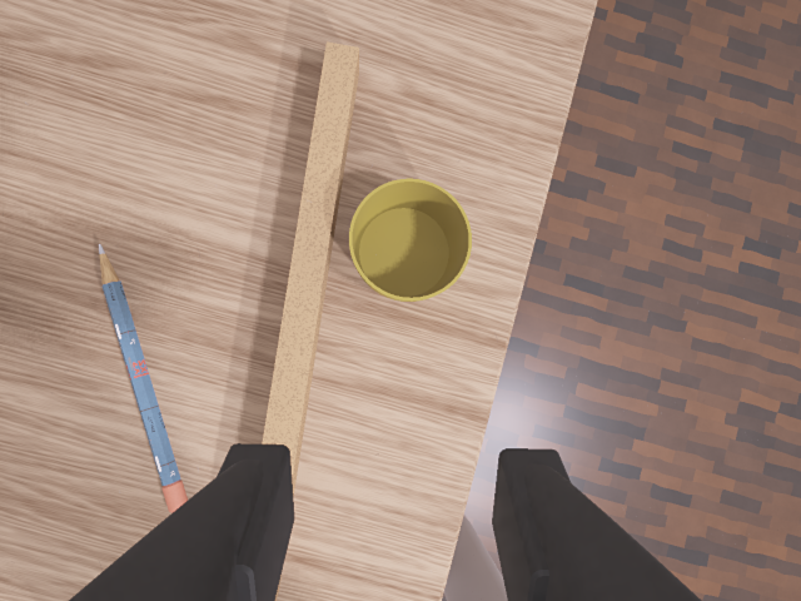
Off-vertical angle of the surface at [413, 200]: 7 deg
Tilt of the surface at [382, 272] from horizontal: 0 deg
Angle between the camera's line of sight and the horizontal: 84 deg
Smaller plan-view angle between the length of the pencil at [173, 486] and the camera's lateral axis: 72 deg
